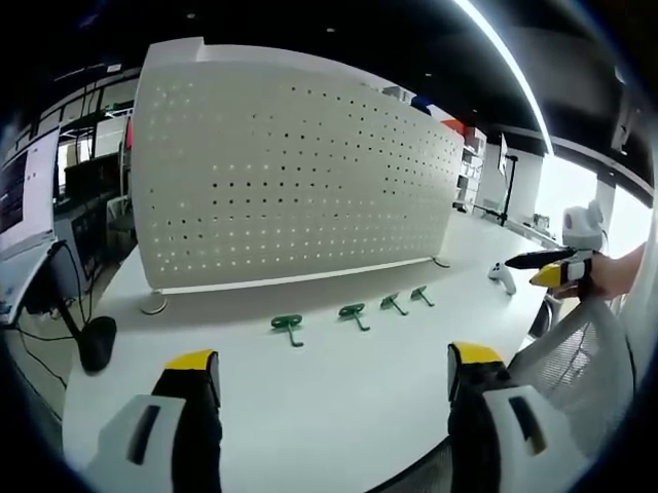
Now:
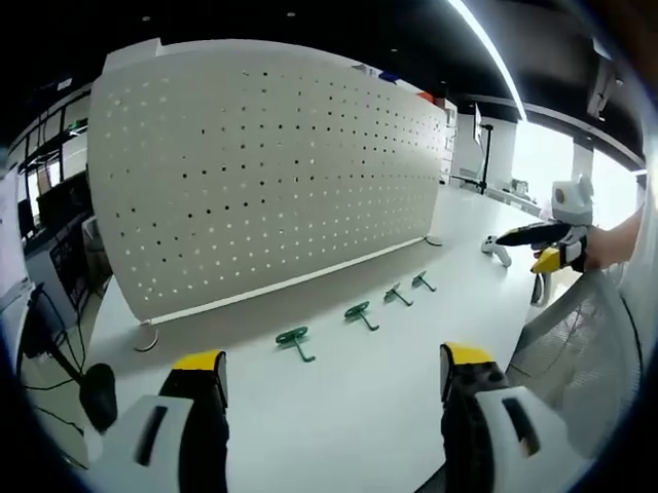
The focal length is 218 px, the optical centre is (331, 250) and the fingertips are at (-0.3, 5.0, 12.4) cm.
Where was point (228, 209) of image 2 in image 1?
[249, 202]
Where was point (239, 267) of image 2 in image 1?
[250, 256]
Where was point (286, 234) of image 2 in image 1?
[297, 234]
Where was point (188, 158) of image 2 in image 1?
[219, 154]
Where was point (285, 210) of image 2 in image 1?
[299, 212]
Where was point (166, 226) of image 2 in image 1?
[192, 208]
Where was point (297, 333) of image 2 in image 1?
[291, 320]
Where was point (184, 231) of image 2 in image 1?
[207, 216]
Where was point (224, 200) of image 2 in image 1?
[246, 195]
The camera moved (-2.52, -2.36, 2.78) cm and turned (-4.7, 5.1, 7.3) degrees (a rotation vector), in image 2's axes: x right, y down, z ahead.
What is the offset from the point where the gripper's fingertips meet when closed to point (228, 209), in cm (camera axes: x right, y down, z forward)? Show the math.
Same point in image 1: (249, 202)
Lens distortion: too large to triangulate
Depth: about 26.2 cm
Right of the camera: about -13.7 cm
Down from the camera: about -5.5 cm
From the fingertips = (right, down, depth) - fingertips = (-13.7, -5.5, 26.2) - (-0.3, 5.0, 12.4) = (-13.4, -10.5, 13.8) cm
Would closing now pinch that exact spot? no
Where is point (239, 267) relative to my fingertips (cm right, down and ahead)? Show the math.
Same point in image 1: (250, 256)
Lens distortion: small
Without the rotation = (250, 256) rotated by (4.7, -5.1, -7.3) degrees = (228, 250)
Shift in y = 250 - 267 = -17 px
Pixels from centre = 250 - 250 = 0 px
Depth = (focal length * move down - pixels from centre * move ahead) / shift = (218 * (-2.36) - 0 * 2.78) / (-17) = (-514.48 - 0) / (-17) = -514.48 / (-17) = 30.3 cm
Right of the camera: about -13.8 cm
Down from the camera: about 2.5 cm
From the fingertips = (right, down, depth) - fingertips = (-13.8, 2.5, 30.3) - (-0.3, 5.0, 12.4) = (-13.5, -2.5, 17.9) cm
Would closing now pinch that exact spot? no
